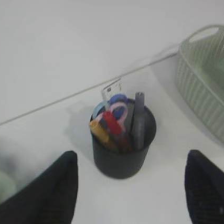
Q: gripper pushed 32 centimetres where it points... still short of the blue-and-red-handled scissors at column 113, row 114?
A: No.
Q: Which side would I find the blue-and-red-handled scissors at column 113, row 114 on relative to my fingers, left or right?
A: I'd say left.
